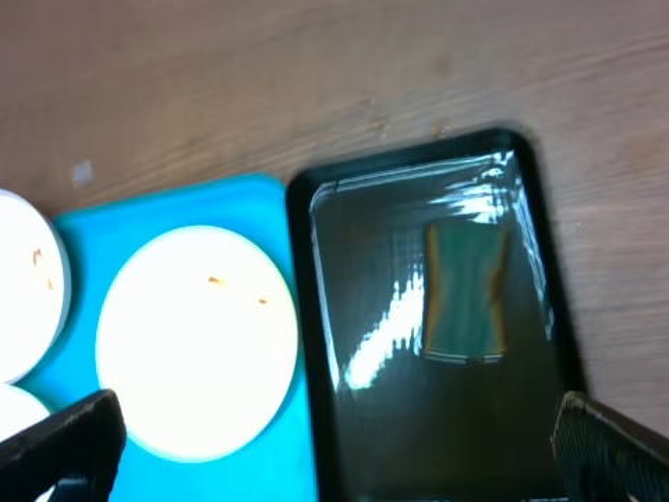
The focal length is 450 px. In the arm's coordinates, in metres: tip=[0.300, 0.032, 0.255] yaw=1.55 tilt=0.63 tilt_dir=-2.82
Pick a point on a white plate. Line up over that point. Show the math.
White plate: at (197, 329)
Spot straight below the gripper: (419, 348)
Error right in the image ≈ -0.190 m
Error up in the image ≈ 0.011 m
Image right, in the arm's axes = (cos(yaw), sin(yaw)) = (cos(1.55), sin(1.55)) = (0.021, 1.000)
Image up, in the arm's axes = (-sin(yaw), cos(yaw)) = (-1.000, 0.021)
Move = error right × image right + error up × image up = -0.190 × (0.021, 1.000) + 0.011 × (-1.000, 0.021) = (-0.015, -0.190) m
Target = tip + move = (0.300, 0.032) + (-0.015, -0.190) = (0.285, -0.158) m
Length of the move = √((-0.015)² + (-0.190)²) = 0.191 m
Lined up already (within 0.02 m)? 0.191 ≥ 0.02, so no
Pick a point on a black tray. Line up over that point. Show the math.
Black tray: at (432, 426)
Spot straight below the gripper: (419, 348)
Error right in the image ≈ 0.008 m
Error up in the image ≈ -0.057 m
Image right, in the arm's axes = (cos(yaw), sin(yaw)) = (cos(1.55), sin(1.55)) = (0.021, 1.000)
Image up, in the arm's axes = (-sin(yaw), cos(yaw)) = (-1.000, 0.021)
Move = error right × image right + error up × image up = 0.008 × (0.021, 1.000) + (-0.057) × (-1.000, 0.021) = (0.057, 0.007) m
Target = tip + move = (0.300, 0.032) + (0.057, 0.007) = (0.357, 0.039) m
Length of the move = √(0.057² + 0.007²) = 0.057 m
Lined up already (within 0.02 m)? 0.057 ≥ 0.02, so no
